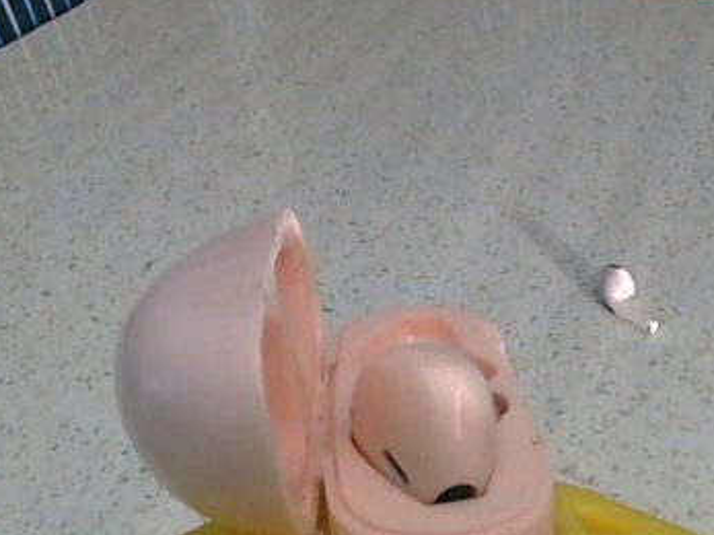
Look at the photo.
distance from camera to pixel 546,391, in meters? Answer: 0.301 m
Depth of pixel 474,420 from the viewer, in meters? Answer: 0.067 m
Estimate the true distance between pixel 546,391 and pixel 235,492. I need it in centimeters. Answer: 25.1 cm
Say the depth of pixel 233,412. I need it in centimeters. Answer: 6.2 cm
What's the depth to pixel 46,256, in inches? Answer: 16.2 in
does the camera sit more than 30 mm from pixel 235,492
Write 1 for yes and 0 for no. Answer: 1
